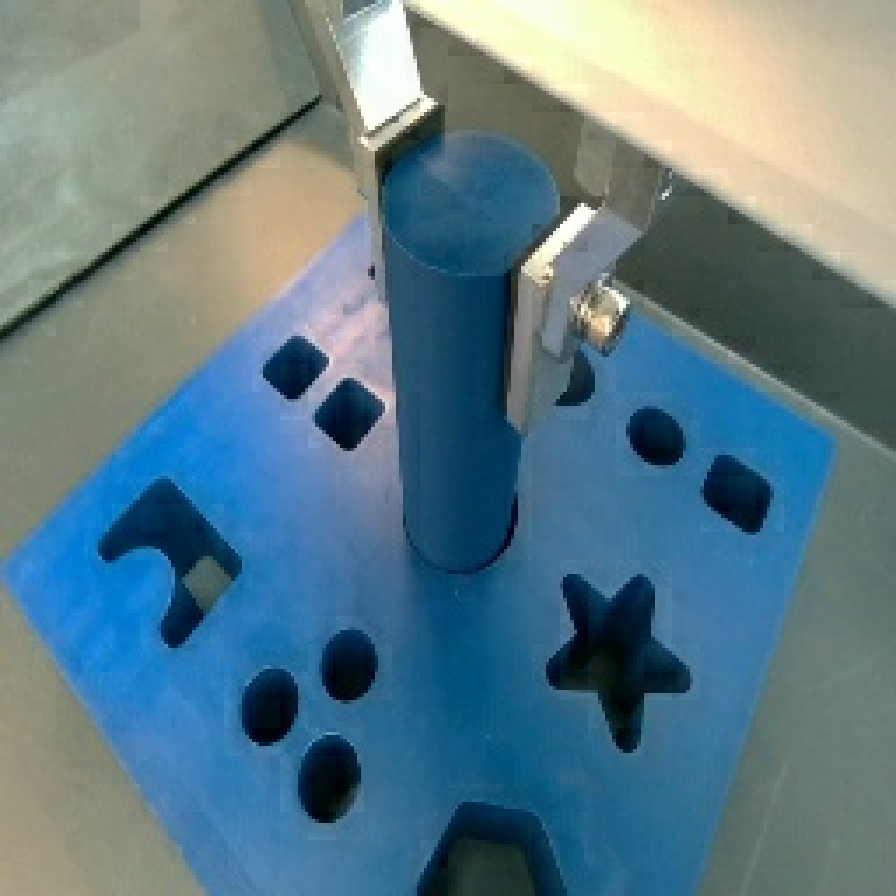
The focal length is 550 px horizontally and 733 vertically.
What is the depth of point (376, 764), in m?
0.16
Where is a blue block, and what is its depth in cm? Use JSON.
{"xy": [344, 712], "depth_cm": 16.9}
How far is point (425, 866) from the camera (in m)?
0.15
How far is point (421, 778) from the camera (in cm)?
16.0
